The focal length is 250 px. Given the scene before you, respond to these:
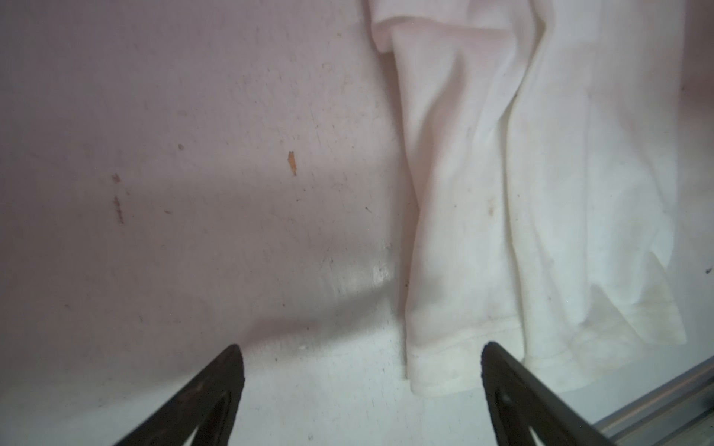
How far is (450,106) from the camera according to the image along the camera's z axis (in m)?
0.116

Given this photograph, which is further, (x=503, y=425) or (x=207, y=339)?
(x=207, y=339)

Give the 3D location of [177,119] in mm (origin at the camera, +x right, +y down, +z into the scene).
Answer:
(-70, -36, 96)

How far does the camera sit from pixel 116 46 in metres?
0.090

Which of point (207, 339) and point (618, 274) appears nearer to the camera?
point (207, 339)

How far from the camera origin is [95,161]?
0.093 metres

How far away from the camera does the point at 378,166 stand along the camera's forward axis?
11.5 cm

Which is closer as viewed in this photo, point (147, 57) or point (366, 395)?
point (147, 57)

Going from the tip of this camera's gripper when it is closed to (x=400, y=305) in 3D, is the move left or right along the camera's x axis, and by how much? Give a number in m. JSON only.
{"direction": "right", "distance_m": 0.023}

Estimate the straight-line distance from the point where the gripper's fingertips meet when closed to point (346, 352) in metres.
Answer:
0.036

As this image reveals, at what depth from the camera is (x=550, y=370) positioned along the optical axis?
0.148m

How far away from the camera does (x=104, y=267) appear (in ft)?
0.320

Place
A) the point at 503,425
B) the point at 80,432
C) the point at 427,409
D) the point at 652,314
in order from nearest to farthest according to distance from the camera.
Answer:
the point at 503,425
the point at 80,432
the point at 427,409
the point at 652,314

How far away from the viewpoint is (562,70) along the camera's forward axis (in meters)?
0.129

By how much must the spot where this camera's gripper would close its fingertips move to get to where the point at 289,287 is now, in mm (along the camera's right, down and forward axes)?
(-31, -21, 22)

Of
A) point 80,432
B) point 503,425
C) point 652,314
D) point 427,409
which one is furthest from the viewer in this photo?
point 652,314

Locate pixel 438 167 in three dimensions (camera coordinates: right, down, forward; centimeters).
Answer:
(3.9, -2.3, 12.0)

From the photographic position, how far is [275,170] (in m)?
0.107

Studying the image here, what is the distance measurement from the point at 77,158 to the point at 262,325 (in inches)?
3.61

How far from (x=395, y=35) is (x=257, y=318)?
0.132m

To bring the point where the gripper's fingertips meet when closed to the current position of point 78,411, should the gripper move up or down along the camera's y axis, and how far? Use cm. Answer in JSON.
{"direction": "down", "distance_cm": 2.3}

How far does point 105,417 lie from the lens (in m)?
0.105

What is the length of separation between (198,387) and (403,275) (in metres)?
0.091

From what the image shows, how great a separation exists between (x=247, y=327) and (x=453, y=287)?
4.08 inches

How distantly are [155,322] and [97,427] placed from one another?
4.8 cm

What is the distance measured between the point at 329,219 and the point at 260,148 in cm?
4.1

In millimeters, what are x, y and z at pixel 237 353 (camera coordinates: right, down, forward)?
(-44, 46, 91)
